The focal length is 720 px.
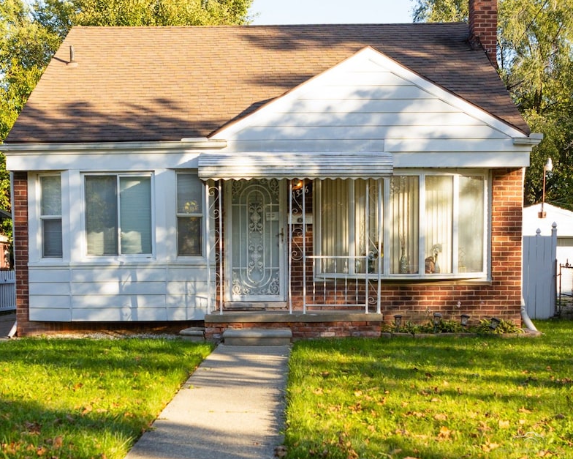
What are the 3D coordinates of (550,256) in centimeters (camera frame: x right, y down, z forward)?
(525, 53, 1440)

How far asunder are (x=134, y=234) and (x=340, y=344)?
4.04m

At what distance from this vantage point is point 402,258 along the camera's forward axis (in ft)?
39.4

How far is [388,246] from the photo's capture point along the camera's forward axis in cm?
1197

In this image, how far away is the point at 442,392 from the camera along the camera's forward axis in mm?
7108

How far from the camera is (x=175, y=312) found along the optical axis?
11.9 metres

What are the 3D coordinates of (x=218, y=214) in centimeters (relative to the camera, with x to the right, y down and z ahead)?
(-113, -25, 1203)

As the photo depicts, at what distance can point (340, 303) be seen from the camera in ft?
39.5

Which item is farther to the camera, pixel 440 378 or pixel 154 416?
pixel 440 378

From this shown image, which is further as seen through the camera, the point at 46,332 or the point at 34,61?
the point at 34,61

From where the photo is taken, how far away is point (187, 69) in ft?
46.1

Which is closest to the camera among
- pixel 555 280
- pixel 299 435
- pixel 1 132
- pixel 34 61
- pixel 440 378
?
pixel 299 435

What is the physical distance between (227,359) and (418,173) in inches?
183

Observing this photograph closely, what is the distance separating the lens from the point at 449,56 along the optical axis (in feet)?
46.5

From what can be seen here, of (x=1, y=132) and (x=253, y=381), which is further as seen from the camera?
(x=1, y=132)

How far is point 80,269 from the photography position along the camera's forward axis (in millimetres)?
11930

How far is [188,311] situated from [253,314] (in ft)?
4.53

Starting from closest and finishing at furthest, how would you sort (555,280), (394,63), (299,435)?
(299,435)
(394,63)
(555,280)

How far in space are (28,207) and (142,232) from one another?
196 cm

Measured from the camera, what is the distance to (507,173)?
472 inches

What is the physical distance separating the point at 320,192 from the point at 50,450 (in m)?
7.78

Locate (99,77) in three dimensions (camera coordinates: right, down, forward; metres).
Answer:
(-3.61, -2.91, 13.73)

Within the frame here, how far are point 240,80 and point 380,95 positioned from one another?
122 inches
